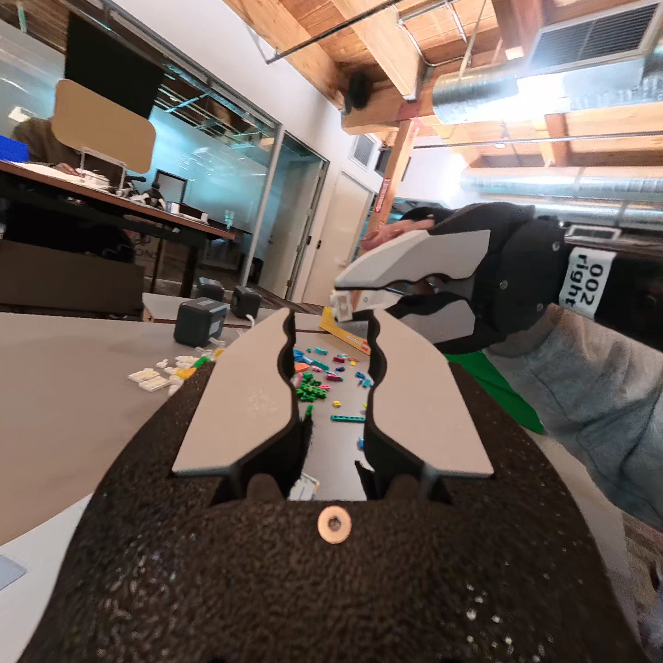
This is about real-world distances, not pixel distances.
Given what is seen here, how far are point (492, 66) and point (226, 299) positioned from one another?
3.55 meters

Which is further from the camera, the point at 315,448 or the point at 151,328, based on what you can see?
the point at 151,328

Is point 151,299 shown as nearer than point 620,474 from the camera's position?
No

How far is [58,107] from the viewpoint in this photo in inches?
43.04

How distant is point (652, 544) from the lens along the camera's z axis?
4.841 feet

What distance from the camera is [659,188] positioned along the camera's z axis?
3.27 metres

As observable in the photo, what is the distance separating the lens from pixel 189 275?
1.97m

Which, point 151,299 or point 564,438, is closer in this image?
point 564,438

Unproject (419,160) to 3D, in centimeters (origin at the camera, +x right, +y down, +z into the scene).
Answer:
(157.0, -305.0, 496.9)

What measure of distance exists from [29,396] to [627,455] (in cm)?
50.7

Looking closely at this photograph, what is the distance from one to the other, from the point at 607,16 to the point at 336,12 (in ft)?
8.60

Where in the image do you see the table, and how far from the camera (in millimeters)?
(71,376), 265 millimeters

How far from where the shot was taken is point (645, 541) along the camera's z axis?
146.9 centimetres

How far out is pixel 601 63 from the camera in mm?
1773

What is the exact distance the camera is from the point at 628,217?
393.1 cm

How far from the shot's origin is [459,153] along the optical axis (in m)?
4.57

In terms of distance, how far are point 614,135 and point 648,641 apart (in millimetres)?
4454

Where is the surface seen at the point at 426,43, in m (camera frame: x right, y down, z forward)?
(1.056, -3.188, 3.078)
